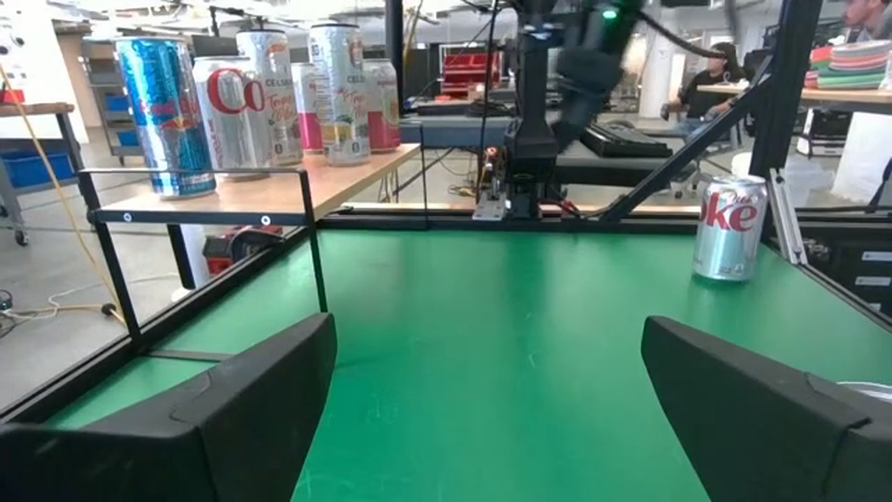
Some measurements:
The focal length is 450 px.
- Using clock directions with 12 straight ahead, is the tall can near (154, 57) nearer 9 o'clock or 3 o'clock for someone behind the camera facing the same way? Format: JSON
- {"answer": "9 o'clock"}
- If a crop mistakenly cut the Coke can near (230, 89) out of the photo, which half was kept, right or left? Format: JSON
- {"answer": "right"}
